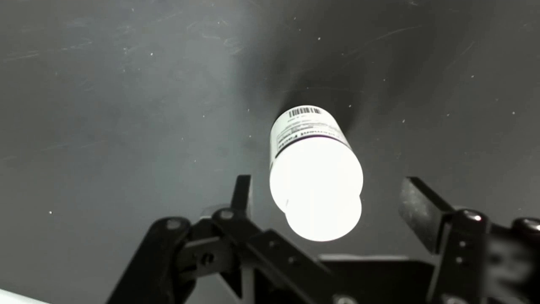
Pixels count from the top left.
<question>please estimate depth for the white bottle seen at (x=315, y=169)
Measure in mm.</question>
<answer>171 mm</answer>
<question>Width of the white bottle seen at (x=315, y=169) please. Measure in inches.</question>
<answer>2.1 in</answer>
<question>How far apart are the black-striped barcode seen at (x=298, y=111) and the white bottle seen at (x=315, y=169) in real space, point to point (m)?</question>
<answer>0.069 m</answer>
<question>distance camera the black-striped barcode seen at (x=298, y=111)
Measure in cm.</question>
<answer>22.7 cm</answer>
